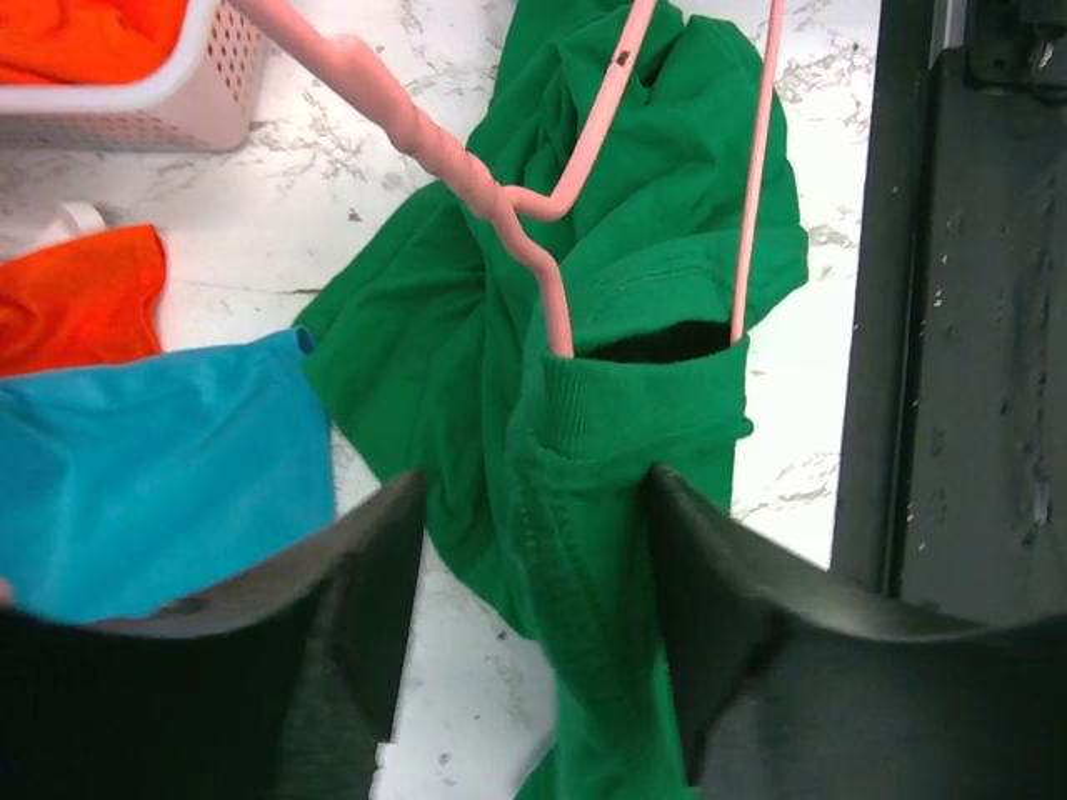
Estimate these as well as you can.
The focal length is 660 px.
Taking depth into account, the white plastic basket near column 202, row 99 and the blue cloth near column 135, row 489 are 8.9 inches apart.
